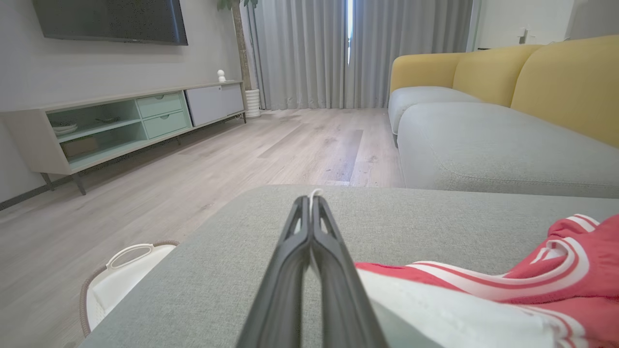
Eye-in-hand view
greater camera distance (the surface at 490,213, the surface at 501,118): surface at 501,118
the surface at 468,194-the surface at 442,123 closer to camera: surface at 468,194
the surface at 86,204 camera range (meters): 1.213
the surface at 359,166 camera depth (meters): 1.497
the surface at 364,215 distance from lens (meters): 0.345
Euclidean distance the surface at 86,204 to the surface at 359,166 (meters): 1.544
